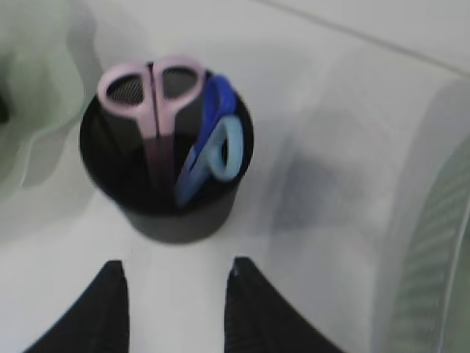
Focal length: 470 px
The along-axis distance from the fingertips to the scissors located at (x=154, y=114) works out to 134mm.
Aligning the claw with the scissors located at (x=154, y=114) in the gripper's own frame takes 8mm left and 0mm up.
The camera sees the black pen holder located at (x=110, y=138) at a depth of 251mm.
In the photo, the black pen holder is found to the left of the gripper.
